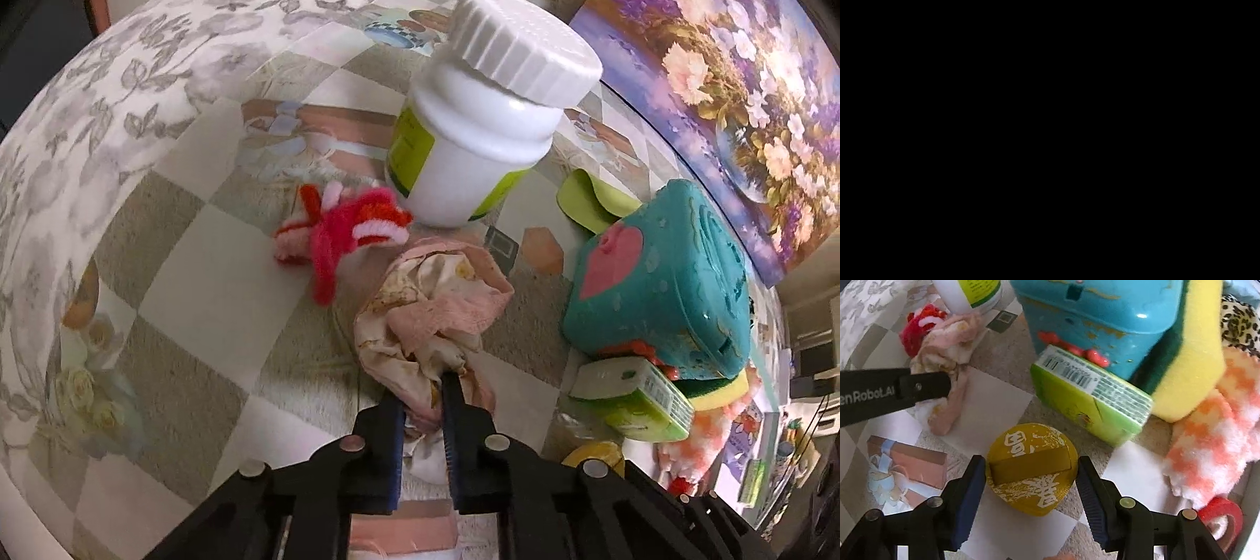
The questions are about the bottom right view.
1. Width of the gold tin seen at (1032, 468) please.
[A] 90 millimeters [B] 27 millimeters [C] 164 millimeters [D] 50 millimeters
D
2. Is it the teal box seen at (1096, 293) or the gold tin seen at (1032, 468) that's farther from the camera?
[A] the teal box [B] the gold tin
B
